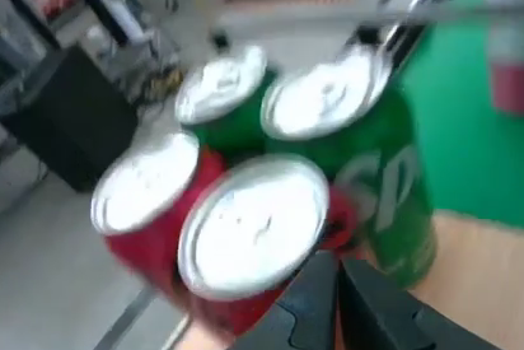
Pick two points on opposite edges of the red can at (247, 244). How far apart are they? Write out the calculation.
Real span ≈ 5.5 cm
Edges: (189, 287), (329, 185)
Span in pixels = √((329 − 189)² + (287 − 185)²) = 173 px
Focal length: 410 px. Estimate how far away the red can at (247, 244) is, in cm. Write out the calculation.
Distance = focal length × real span ÷ span in pixels = 410 × 5.5 ÷ 173 = 13.0 cm
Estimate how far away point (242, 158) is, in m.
0.204
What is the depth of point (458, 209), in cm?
30.6
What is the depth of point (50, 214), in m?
2.210
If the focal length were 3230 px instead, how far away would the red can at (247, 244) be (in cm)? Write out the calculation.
Distance = focal length × real span ÷ span in pixels = 3230 × 5.5 ÷ 173 = 102.7 cm
